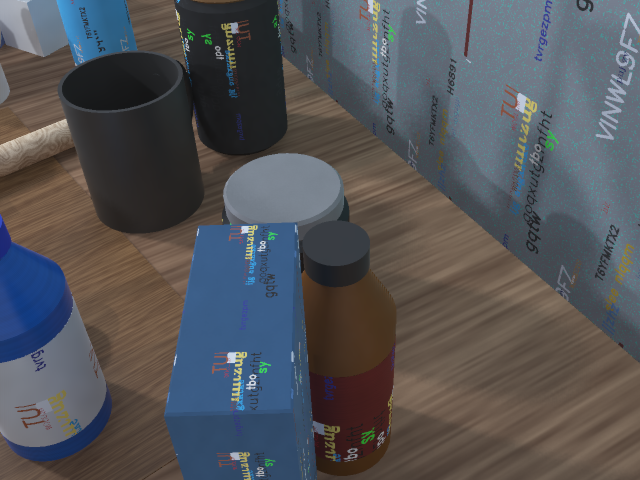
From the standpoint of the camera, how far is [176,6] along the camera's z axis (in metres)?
0.554

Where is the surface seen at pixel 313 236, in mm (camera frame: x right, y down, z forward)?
(-3, -2, 321)

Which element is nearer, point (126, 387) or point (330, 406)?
point (330, 406)

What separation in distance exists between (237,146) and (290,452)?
1.377 ft

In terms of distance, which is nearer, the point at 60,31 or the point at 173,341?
the point at 173,341

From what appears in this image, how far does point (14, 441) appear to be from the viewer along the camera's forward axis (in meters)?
0.399

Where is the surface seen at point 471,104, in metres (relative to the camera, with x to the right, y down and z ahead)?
(0.140, -0.126, 0.665)

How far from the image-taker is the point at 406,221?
55.3 centimetres

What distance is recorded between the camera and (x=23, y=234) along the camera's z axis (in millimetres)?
557

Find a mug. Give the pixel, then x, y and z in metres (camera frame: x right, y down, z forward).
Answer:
[136,142], at (-0.128, -0.068, 0.499)

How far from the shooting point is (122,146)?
1.638 ft

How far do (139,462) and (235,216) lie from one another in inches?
5.90

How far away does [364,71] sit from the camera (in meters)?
0.820

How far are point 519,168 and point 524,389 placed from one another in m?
0.261

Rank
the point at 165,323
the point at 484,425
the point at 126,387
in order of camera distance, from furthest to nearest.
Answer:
the point at 165,323, the point at 126,387, the point at 484,425

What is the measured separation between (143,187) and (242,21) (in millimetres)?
146

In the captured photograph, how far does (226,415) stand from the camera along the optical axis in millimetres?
211

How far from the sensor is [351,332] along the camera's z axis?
32.4cm
